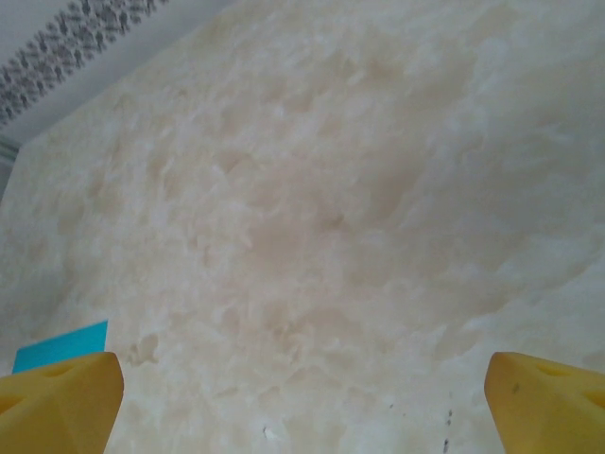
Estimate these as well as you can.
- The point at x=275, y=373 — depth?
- 26.2 centimetres.
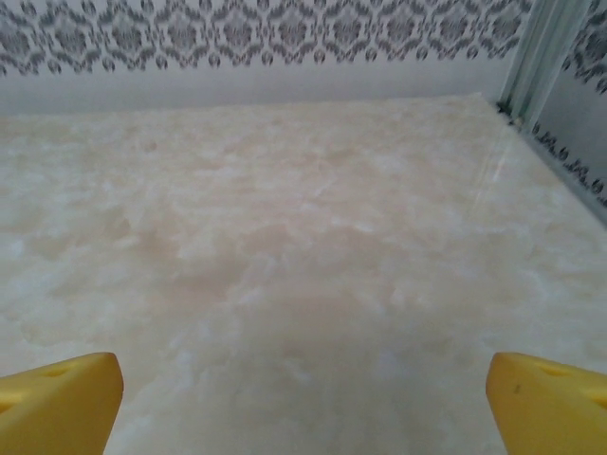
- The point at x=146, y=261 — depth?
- 26.1 centimetres.
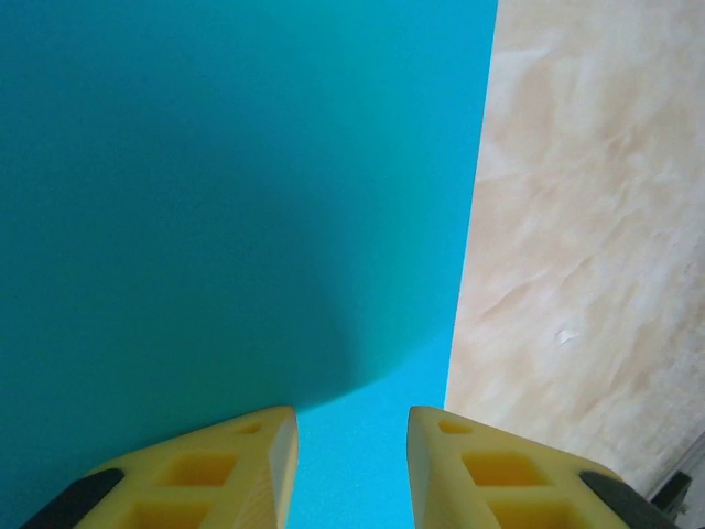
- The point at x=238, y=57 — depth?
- 6.2 centimetres.
